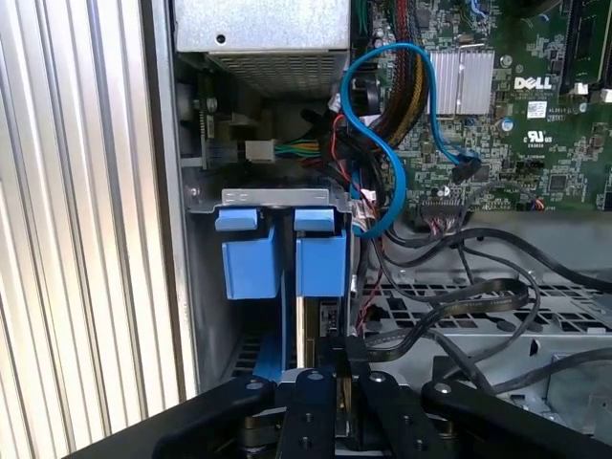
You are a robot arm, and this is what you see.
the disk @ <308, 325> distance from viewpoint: 0.17 meters
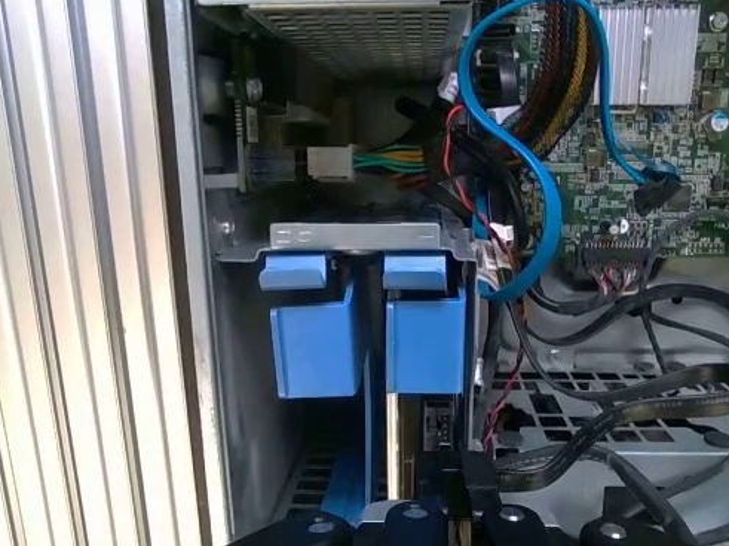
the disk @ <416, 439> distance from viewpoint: 0.17 meters
